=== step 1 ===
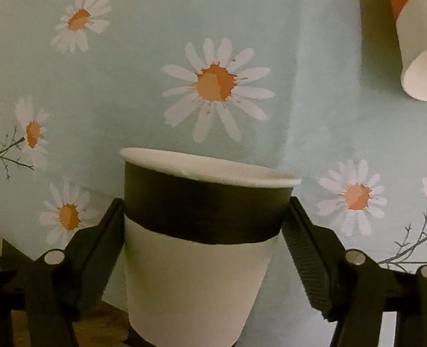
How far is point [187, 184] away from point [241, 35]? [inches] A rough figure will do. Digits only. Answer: 4
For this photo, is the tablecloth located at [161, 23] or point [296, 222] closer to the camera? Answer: point [296, 222]
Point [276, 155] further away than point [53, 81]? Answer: nope
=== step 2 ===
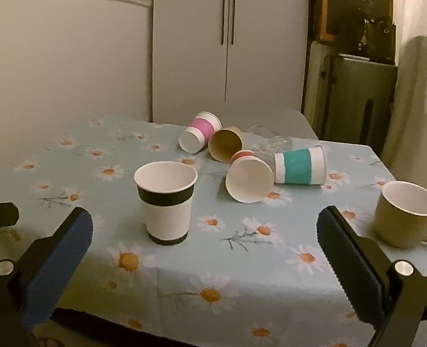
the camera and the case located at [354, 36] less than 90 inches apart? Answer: yep
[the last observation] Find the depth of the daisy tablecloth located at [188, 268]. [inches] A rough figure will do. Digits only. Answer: 12
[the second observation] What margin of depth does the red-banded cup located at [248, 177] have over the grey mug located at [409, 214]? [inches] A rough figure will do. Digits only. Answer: 5
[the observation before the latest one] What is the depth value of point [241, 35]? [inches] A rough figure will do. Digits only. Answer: 6
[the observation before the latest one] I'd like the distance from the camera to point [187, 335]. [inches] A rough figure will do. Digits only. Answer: 4
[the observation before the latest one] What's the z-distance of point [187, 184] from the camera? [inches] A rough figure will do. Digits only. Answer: 3
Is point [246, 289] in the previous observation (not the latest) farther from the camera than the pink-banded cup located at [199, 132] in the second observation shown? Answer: nope
